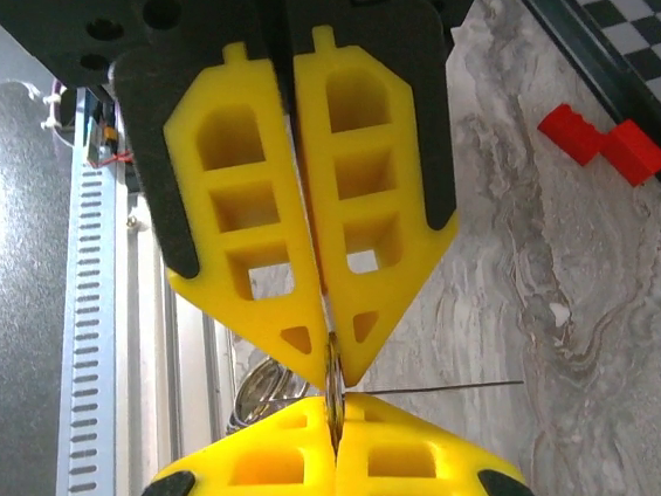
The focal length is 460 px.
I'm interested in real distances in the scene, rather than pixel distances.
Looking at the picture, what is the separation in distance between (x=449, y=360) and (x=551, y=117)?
282 mm

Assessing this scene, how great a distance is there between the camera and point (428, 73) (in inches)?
3.10

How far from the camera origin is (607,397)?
1.264 feet

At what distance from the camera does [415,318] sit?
0.396 meters

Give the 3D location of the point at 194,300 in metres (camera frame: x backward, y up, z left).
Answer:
(-0.081, -0.009, 0.024)

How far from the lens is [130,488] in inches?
12.84

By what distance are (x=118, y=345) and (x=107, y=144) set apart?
0.627ft

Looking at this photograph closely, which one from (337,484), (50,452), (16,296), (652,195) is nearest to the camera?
(337,484)

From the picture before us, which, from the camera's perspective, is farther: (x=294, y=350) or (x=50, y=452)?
(x=50, y=452)

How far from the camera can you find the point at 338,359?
0.283ft

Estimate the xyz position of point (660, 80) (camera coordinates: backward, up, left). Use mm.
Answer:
(-483, 179, -352)

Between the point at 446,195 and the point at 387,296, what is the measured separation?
0.070 ft

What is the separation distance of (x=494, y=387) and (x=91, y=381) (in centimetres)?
32.3

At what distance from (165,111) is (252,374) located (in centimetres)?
31.4

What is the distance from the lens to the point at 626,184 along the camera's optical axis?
1.559 ft

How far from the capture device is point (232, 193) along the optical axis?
3.15 inches

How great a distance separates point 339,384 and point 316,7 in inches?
2.59

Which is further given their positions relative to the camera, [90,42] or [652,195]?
[652,195]

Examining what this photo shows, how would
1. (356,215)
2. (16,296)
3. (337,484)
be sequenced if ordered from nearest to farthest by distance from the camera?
(337,484)
(356,215)
(16,296)

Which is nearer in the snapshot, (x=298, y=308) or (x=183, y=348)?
(x=298, y=308)

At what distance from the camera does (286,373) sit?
0.362 metres

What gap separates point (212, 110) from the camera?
2.98 inches

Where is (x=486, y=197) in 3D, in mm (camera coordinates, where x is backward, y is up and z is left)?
(-452, 50, -154)
